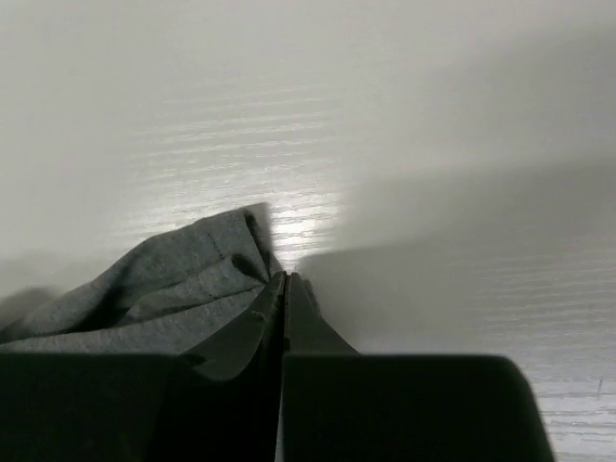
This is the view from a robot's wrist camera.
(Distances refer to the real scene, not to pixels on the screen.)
The vector from the spot at pixel [438, 266] to the spot at pixel [509, 223] has a length of 3 centimeters.
The spot at pixel [120, 326] sits deeper in the scene than the spot at pixel [317, 401], by 14 centimeters.
Along the camera's viewing axis, the spot at pixel [509, 223] is 14 centimeters out.
The distance from the camera to the spot at pixel [421, 201] is 15 centimeters.
